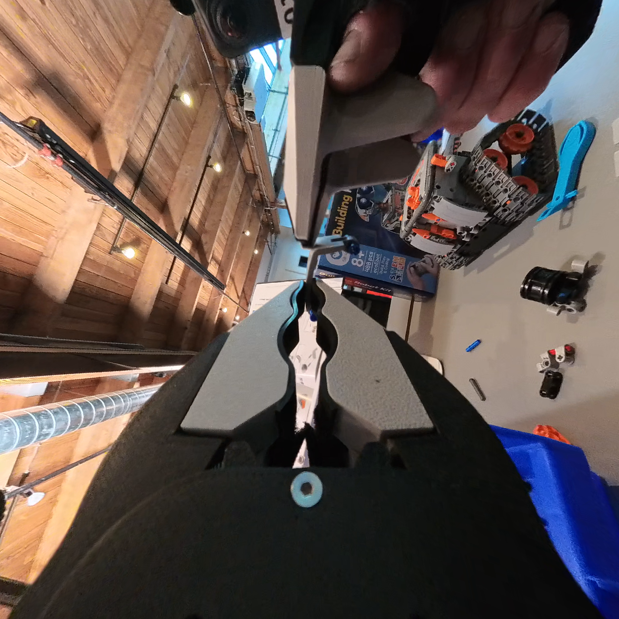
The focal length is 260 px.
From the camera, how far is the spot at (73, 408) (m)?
2.059 m
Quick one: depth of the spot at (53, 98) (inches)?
83.9 in
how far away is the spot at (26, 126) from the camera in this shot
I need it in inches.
66.3 in
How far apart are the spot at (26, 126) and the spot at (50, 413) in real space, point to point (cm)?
194.2 cm
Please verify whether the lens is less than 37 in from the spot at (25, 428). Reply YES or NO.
NO
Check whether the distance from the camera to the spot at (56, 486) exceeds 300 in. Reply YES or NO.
NO
